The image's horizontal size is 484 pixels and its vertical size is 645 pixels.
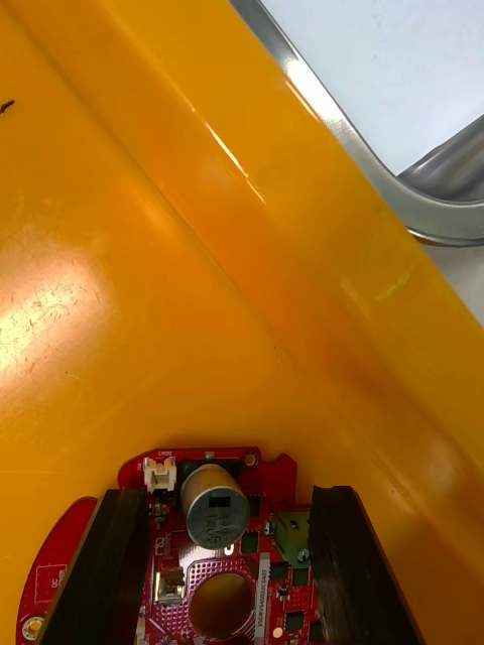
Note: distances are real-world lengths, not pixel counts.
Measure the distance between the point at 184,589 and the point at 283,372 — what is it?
0.217 ft

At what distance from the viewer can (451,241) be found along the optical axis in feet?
0.32

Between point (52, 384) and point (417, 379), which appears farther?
point (52, 384)

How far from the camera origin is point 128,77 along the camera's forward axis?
0.07 m

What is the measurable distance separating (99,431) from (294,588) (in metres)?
0.07

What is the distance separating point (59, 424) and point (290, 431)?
70 millimetres

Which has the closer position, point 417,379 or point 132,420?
point 417,379

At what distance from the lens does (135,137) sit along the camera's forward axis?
100mm

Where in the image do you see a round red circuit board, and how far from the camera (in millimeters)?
[169, 550], 106 millimeters

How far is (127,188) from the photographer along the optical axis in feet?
0.39

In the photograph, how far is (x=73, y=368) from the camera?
0.388ft

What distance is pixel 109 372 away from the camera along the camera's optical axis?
4.69 inches

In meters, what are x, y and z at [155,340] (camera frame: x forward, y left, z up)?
(0.120, 0.023, -0.008)

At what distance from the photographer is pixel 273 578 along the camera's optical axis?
11.6cm

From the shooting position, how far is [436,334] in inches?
2.39

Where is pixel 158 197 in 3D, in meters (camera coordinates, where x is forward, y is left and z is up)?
(0.120, 0.022, 0.035)

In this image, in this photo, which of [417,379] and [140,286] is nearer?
[417,379]

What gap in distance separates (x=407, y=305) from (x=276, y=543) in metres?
0.09
